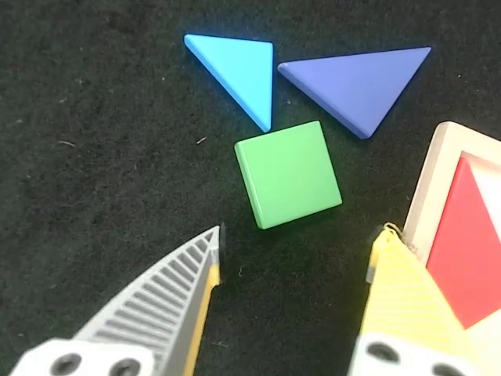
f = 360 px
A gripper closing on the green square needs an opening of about 3.6 cm.
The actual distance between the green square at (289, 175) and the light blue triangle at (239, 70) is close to 4.5 cm.
